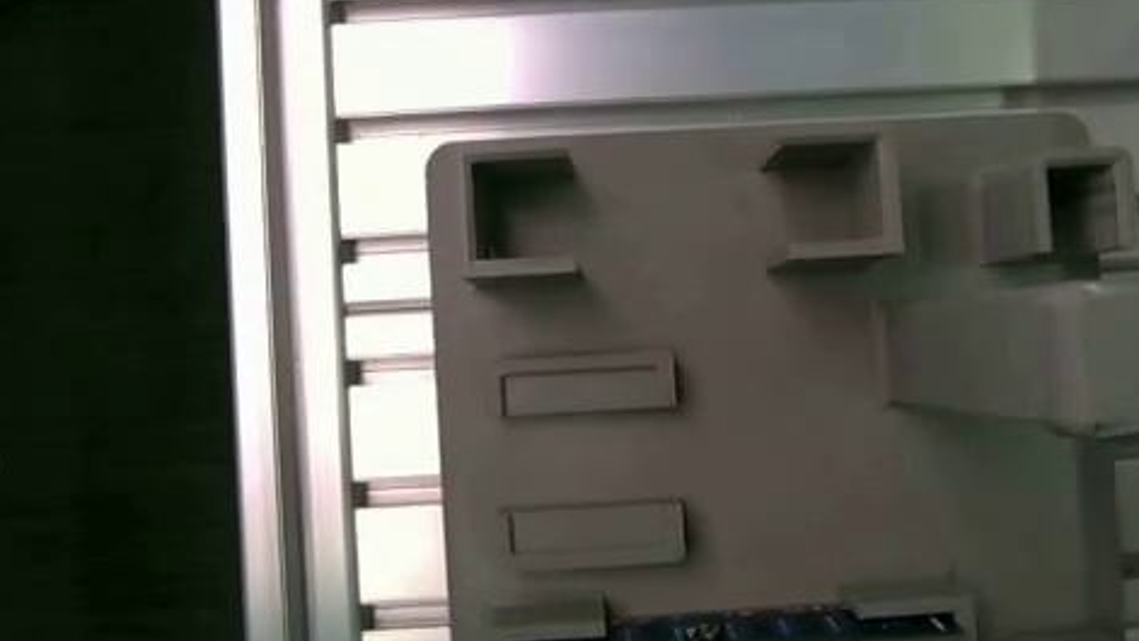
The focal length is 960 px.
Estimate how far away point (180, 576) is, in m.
1.11
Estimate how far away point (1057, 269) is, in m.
0.31
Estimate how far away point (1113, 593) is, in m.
0.31
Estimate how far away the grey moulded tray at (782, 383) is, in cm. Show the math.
Physical size ≈ 20.9 cm
Opposite edges: (442, 462), (1090, 440)
Size in the image = √((1090 − 442)² + (462 − 440)²) = 648 px
Distance from the camera = focal length × physical size / size in the image = 960 × 20.9 / 648 = 31.0 cm
